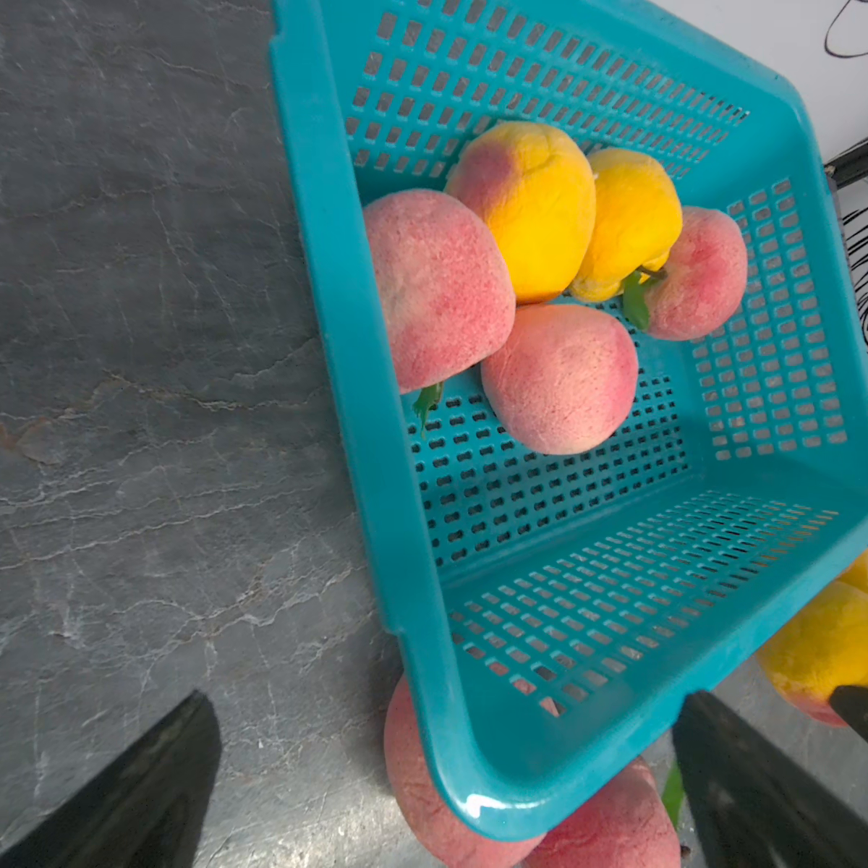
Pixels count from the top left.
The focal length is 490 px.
How far do the fingertips need to slide left or right to match up with the teal basket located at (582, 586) (cm)?
The off-center distance of the teal basket from the gripper centerline is 6.6 centimetres to the right.
For the hand to aim right at the pink peach located at (447, 296), up or down according to its camera?
In the camera picture, the vertical way to aim at the pink peach located at (447, 296) is up.
In the approach direction, what's the distance between the fingertips and the pink peach located at (447, 296) (cm)?
In the gripper's forward direction, the gap from the tips to the pink peach located at (447, 296) measures 11.0 centimetres.
